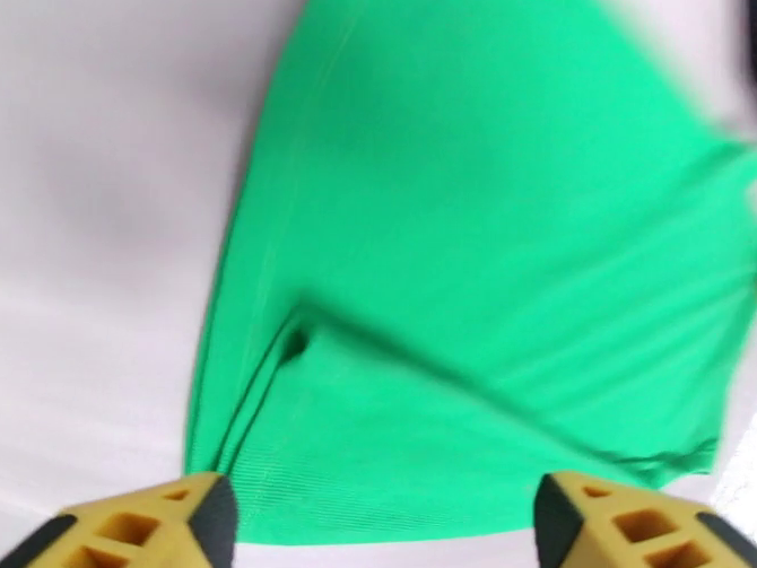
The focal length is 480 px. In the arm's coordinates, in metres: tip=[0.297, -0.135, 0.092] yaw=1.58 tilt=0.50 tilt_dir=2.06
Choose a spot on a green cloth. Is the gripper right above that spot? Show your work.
Green cloth: pixel (497, 253)
Going straight down, the gripper lands at: (268, 361)
Error right in the picture ≈ 0.097 m
Error up in the picture ≈ 0.031 m
Picture right, in the arm's axes = (cos(yaw), sin(yaw)) = (cos(1.58), sin(1.58)) = (-0.009, 1.000)
Picture up, in the arm's axes = (-sin(yaw), cos(yaw)) = (-1.000, -0.009)
Move = error right × picture right + error up × picture up = 0.097 × (-0.009, 1.000) + 0.031 × (-1.000, -0.009) = (-0.032, 0.097) m
New position = tip + move = (0.297, -0.135) + (-0.032, 0.097) = (0.265, -0.038) m
Distance to move = √((-0.032)² + 0.097²) = 0.102 m
Lined up (within 0.02 m)? 0.102 ≥ 0.02, so no
